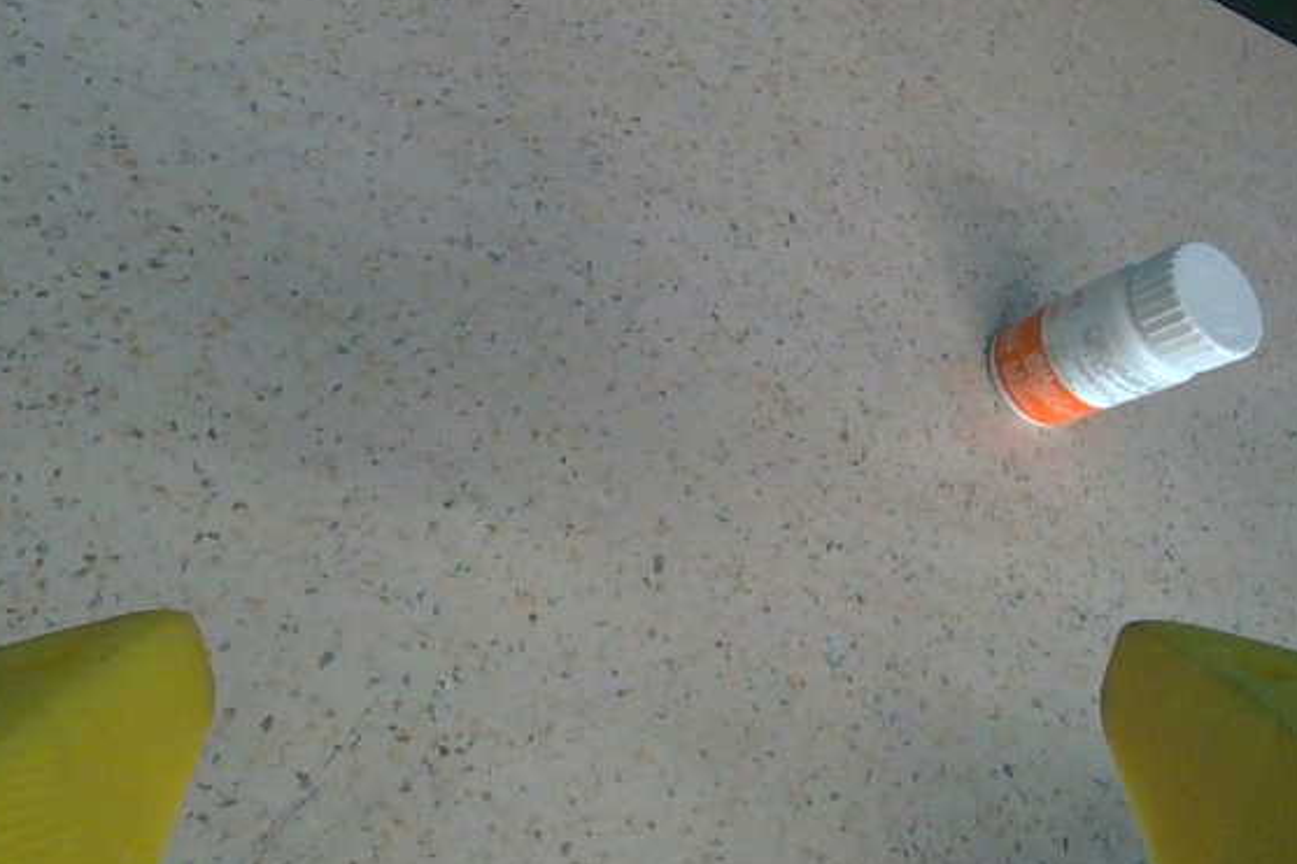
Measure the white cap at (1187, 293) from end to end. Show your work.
Physical span ≈ 4.0 cm
Edge pixels: (1167, 252), (1224, 365)
Span in pixels = √((1224 - 1167)² + (365 - 252)²) = 127 px
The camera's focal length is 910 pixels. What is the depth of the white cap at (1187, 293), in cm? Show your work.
Distance from the camera = focal length · physical span / span in pixels = 910 · 4.0 / 127 = 28.7 cm
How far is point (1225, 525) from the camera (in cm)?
37.7
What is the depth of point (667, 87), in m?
0.339
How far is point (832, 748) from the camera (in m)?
0.269
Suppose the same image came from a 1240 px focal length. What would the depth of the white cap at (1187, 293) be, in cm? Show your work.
Distance from the camera = focal length · physical span / span in pixels = 1240 · 4.0 / 127 = 39.1 cm
